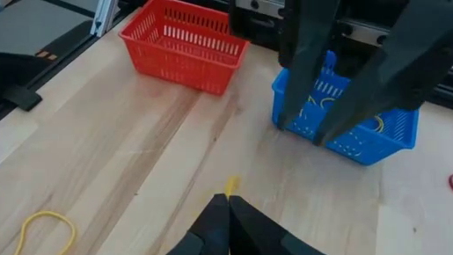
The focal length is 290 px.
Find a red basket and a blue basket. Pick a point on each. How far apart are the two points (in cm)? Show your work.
Red basket: pixel (169, 58), depth ≈ 34.4 cm
Blue basket: pixel (367, 145), depth ≈ 30.1 cm
Offset in the image plane ≈ 24.0 cm
Depth offset = 34.4 − 30.1 = 4.3 cm
Straight-line distance = √(offset in the image plane² + depth offset²) = √(24.0² + 4.3²) = 24.4 cm
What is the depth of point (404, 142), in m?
0.288
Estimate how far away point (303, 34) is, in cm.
14.5
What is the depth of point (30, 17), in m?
1.825
